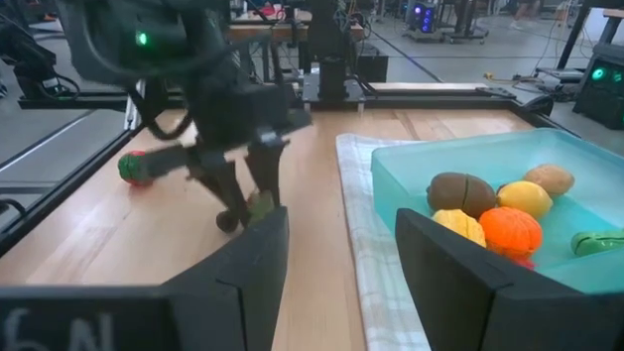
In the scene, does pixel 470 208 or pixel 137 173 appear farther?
pixel 137 173

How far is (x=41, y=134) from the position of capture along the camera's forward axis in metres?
2.473

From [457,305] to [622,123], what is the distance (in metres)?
3.494

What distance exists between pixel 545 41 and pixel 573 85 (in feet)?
5.879

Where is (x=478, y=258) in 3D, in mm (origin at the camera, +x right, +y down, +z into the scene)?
(36, 18, 70)

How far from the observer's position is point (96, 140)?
2392 mm

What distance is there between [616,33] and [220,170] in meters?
4.223

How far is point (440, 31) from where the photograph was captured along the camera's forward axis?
5171 millimetres

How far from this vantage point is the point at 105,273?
28.8cm

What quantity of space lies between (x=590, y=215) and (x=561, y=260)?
0.102 m

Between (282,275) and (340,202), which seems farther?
(340,202)

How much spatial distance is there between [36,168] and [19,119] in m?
1.131

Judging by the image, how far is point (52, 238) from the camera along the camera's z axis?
0.326 metres

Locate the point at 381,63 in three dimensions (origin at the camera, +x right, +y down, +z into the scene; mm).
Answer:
(504, -812, 2314)

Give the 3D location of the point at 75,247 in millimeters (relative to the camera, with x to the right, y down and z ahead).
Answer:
(-236, 72, 316)

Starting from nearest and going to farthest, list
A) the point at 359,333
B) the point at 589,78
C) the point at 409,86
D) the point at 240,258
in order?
the point at 240,258, the point at 359,333, the point at 409,86, the point at 589,78

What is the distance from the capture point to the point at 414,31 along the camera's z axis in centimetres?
522.7

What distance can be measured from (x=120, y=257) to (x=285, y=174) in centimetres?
21.4

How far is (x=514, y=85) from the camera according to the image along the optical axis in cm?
333.8

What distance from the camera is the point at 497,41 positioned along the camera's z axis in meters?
4.795

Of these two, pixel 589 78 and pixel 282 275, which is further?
pixel 589 78

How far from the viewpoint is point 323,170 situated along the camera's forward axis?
446mm

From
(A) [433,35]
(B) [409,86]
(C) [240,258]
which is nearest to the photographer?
(C) [240,258]
